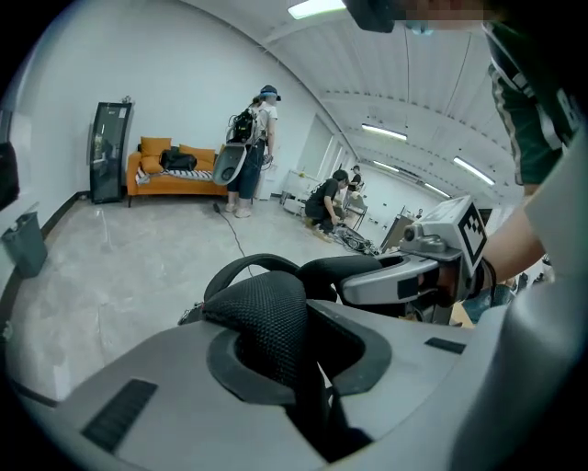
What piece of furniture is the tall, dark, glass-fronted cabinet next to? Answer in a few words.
An orange sofa.

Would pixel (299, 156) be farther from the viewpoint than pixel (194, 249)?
yes

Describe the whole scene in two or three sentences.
This is a wide-angle view of a large white room with a shiny pale floor and long lights on a sloping ceiling. Grey and black equipment fills the foreground, with part of a person at the right edge. Farther back, one person stands wearing a backpack, another crouches near the floor, and there is furniture along the wall.

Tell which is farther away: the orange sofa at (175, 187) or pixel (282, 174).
pixel (282, 174)

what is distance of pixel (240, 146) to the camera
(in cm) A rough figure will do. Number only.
136

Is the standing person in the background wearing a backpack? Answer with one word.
Yes

